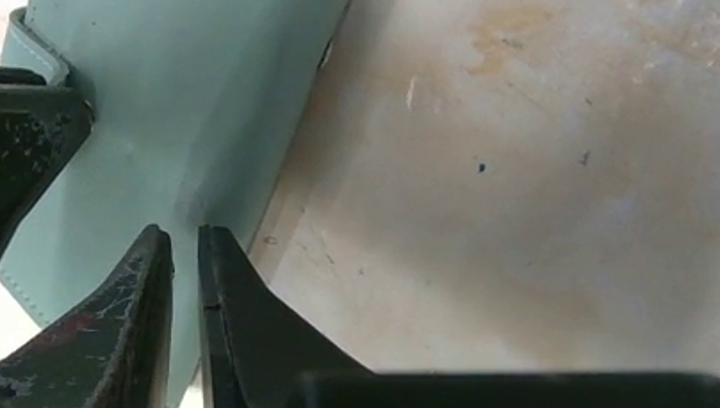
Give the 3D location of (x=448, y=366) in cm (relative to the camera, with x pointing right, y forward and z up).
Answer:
(1.5, 14.9, -2.9)

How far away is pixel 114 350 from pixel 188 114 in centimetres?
7.4

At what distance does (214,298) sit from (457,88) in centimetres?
5.9

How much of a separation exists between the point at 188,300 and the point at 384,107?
0.058 metres

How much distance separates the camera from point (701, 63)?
4.76 inches

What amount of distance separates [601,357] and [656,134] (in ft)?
0.121

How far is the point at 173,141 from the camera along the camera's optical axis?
15.2 cm

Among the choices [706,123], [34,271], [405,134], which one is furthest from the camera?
[34,271]

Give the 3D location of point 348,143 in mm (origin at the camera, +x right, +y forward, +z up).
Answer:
(-3, 151, 12)

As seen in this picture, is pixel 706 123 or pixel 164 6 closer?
pixel 706 123

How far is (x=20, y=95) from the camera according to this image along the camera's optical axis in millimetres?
134

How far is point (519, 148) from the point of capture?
136 millimetres

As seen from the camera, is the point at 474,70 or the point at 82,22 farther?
the point at 82,22

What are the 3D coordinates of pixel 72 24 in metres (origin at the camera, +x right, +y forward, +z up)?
(-0.063, 0.160, 0.039)

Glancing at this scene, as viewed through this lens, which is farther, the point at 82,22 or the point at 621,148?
the point at 82,22

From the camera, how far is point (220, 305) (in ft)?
0.337

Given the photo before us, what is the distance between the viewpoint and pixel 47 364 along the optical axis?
0.259 ft

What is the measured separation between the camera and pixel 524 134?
0.442 feet

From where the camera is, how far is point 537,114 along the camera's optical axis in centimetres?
13.3

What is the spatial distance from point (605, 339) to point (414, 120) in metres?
0.047

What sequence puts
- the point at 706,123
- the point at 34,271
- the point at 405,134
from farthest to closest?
the point at 34,271 > the point at 405,134 > the point at 706,123

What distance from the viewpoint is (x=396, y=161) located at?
147 mm
